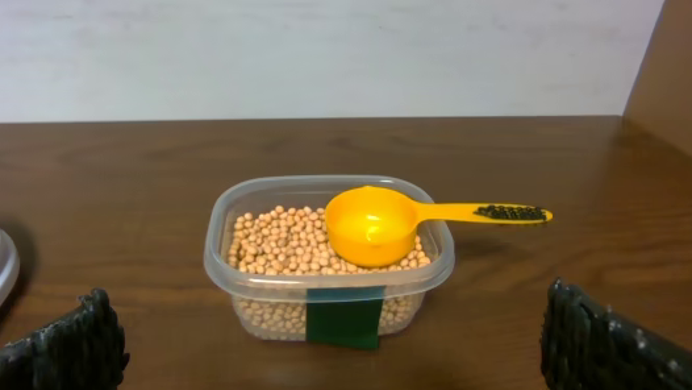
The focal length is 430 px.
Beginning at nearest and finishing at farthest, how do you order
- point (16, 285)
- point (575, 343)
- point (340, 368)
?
point (575, 343), point (340, 368), point (16, 285)

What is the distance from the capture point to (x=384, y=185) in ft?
1.099

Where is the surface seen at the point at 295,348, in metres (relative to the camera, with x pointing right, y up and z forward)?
(-0.034, -0.103, 0.289)

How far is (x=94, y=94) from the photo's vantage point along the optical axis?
0.547 metres

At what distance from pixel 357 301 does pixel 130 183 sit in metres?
0.317

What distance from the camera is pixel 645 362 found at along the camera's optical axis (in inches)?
2.65

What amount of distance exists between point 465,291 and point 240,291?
18.7 cm

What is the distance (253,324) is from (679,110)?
65.2cm

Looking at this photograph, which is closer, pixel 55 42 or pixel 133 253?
pixel 133 253

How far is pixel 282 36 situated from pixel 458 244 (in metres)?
0.349

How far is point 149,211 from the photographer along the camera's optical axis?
40.6cm

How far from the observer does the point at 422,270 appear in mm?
259

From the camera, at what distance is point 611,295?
0.357m

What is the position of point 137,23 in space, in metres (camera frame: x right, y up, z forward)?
(-0.261, 0.215, 0.510)

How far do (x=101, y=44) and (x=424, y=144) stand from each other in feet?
1.423

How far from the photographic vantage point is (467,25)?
58.5 centimetres

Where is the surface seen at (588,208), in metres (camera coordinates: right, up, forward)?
(0.256, -0.014, 0.464)

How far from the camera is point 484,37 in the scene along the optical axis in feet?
1.960

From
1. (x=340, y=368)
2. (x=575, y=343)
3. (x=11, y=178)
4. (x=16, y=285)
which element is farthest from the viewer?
(x=11, y=178)

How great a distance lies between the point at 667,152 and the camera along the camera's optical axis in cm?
59.7

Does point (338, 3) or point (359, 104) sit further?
point (359, 104)

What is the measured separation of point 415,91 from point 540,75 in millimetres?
191

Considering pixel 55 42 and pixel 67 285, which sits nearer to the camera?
pixel 67 285
